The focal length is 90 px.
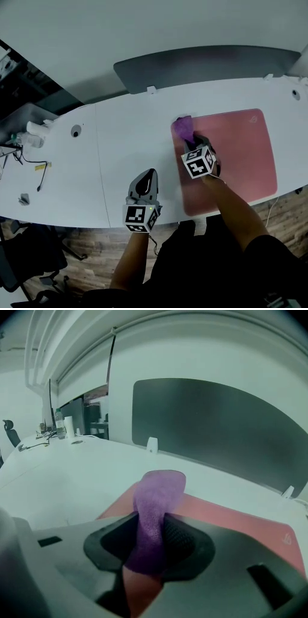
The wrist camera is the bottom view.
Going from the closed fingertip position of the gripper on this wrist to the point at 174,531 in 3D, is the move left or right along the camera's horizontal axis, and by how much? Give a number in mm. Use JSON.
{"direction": "right", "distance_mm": 28}

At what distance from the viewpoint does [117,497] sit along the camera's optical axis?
14.6 cm

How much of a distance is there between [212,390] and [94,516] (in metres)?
0.370

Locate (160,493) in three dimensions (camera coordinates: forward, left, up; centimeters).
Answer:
(11.2, -0.8, -3.7)

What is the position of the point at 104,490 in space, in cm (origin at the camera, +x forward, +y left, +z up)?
(15.6, 9.5, -5.1)

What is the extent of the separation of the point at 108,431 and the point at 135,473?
0.737 meters

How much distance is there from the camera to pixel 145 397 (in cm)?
26.0

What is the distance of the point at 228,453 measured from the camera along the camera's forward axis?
0.228 m

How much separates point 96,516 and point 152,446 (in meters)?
0.266

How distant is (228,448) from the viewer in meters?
0.222

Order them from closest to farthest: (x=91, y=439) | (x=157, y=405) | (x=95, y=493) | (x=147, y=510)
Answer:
1. (x=147, y=510)
2. (x=95, y=493)
3. (x=157, y=405)
4. (x=91, y=439)

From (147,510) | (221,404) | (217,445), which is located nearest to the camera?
(147,510)

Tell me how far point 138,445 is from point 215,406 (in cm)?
28.3

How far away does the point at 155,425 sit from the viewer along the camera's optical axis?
0.290 m

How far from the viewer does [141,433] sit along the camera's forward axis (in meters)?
0.324

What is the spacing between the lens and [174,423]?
10.30 inches

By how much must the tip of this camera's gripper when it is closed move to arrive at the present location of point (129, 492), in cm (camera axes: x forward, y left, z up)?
(5.4, 3.5, 0.5)

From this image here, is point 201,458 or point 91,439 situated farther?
point 91,439

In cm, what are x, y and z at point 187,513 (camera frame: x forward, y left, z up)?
(13.0, -5.4, -7.8)

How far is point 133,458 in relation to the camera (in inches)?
11.14

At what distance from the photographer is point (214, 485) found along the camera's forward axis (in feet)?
0.653

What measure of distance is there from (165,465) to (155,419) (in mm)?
154

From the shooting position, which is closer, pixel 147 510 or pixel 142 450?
pixel 147 510

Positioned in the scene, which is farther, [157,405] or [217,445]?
[157,405]

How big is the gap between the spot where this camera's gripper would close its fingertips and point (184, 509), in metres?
0.070

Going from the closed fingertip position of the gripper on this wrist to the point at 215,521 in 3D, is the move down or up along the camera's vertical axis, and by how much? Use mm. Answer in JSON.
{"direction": "down", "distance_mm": 34}

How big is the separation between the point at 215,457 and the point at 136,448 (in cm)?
28.6
